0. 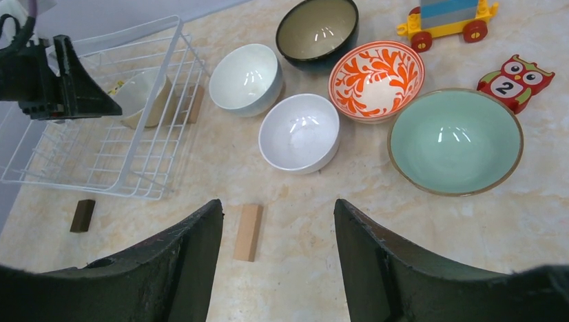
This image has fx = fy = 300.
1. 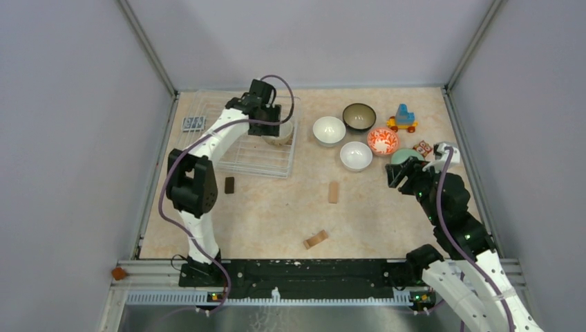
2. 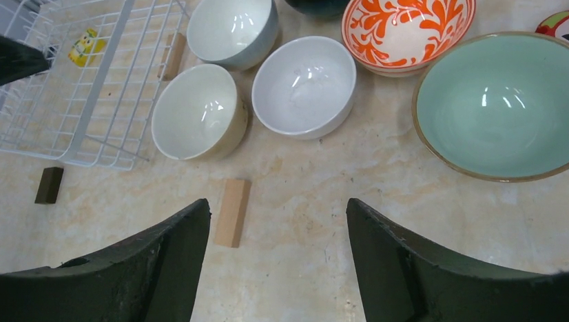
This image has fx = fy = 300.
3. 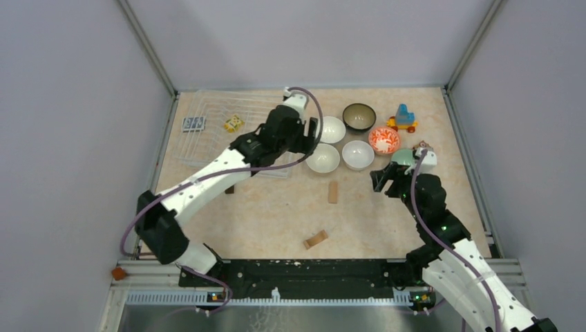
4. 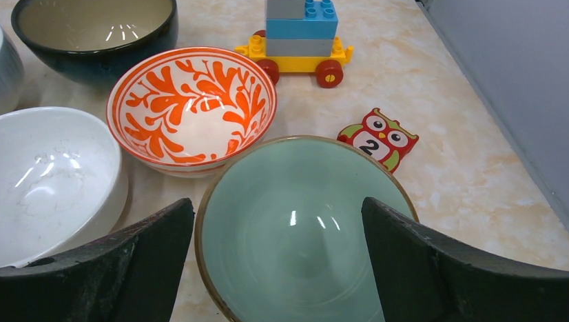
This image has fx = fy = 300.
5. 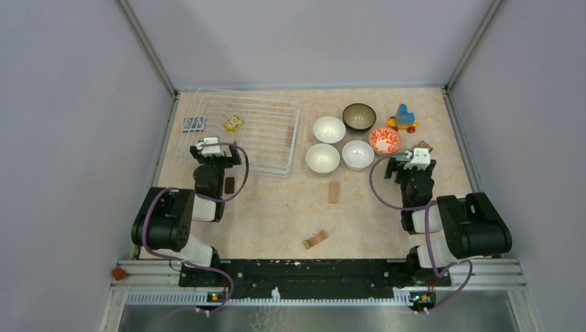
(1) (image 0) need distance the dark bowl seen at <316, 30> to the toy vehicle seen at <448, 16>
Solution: approx 18.4 centimetres
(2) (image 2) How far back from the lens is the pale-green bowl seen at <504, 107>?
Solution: Roughly 24.9 centimetres.
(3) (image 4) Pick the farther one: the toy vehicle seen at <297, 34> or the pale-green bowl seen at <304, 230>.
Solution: The more distant is the toy vehicle.
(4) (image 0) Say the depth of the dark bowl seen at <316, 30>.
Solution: Estimated at 46.5 centimetres.
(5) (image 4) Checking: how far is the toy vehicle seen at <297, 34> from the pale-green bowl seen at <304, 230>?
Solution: Just about 17.7 centimetres.
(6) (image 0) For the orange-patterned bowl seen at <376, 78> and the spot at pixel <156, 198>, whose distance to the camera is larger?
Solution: The spot at pixel <156, 198>, I'd say.
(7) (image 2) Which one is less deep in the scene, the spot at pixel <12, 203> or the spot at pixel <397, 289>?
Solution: The spot at pixel <397, 289> is in front.
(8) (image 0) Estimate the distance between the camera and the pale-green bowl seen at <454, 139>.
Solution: That's 33.3 centimetres.
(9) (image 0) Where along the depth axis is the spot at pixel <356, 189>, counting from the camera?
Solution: That's 37.8 centimetres.
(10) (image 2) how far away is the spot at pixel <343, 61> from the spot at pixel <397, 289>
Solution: Close to 25.8 centimetres.
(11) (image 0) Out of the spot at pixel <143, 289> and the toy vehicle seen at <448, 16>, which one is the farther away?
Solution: Looks like the toy vehicle seen at <448, 16>.
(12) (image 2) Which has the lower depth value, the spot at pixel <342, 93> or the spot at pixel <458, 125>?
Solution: Closer: the spot at pixel <458, 125>
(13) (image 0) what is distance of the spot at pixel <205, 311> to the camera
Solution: Close to 11.6 centimetres.
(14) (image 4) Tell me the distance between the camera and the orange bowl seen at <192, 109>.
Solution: It's roughly 25.4 centimetres from the lens.
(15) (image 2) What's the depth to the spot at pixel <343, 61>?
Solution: Close to 30.2 centimetres.
